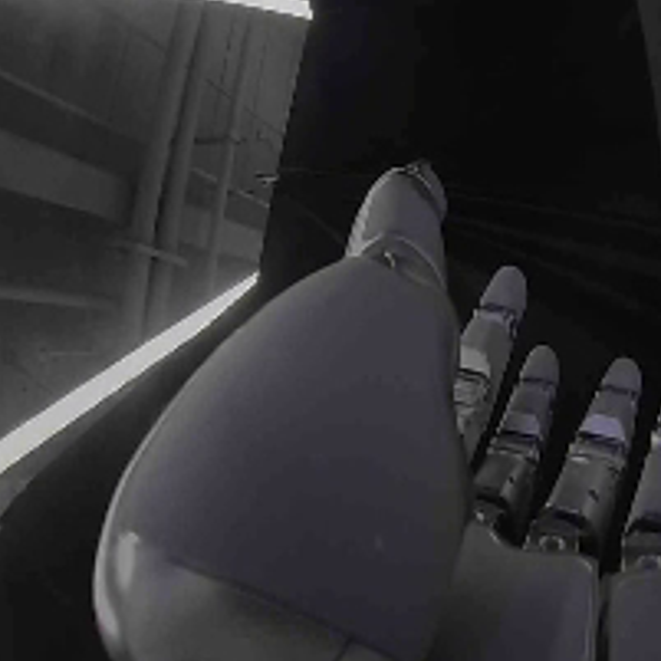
Prompt: Tell me the distance from the viewpoint to the surface at (64, 60).
A: 3.48 metres
B: 2.09 metres
Response: B

Prompt: Less than 0.8 metres from the camera: is that where the surface at (540, 215) is?
A: No
B: Yes
Response: A

Prompt: depth of the surface at (37, 129)
A: 7.78 metres
B: 2.09 metres
C: 4.03 metres
Response: B

Prompt: Estimate how far the surface at (563, 192) lies from the surface at (41, 162) in the physical scene.
A: 2.56 metres
B: 3.93 metres
Response: A

Prompt: am i right that the surface at (41, 162) is further from camera than the surface at (563, 192)
A: Yes
B: No
Response: A

Prompt: distance camera the surface at (544, 189)
A: 1.10 metres
B: 0.72 metres
Response: A

